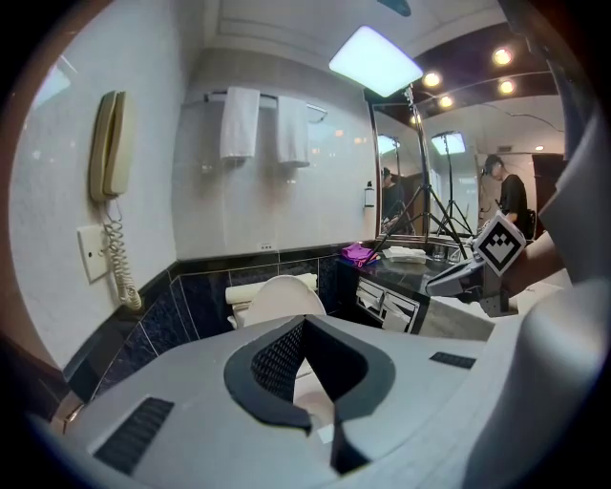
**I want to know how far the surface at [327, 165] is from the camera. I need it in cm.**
73.0

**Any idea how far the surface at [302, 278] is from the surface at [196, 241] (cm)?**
51.1

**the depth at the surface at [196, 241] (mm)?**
533

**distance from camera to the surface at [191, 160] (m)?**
0.470

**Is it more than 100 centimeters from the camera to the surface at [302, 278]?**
No

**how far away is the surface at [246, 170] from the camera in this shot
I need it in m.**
0.573

